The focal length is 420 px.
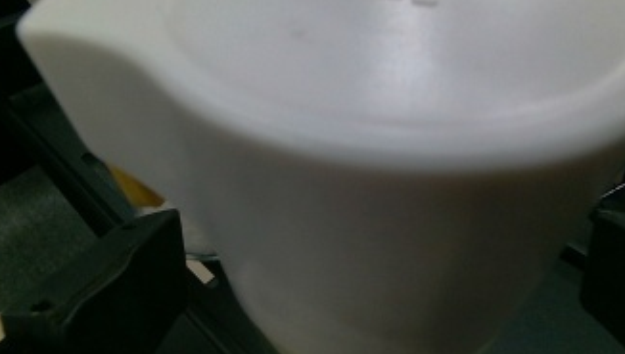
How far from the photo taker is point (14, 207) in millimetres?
1378

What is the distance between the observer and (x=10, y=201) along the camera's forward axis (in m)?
1.393

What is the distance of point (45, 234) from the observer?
131.2 cm

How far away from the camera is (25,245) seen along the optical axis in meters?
1.286

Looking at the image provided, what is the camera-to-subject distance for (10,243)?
129.2 centimetres

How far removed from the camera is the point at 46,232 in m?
1.318
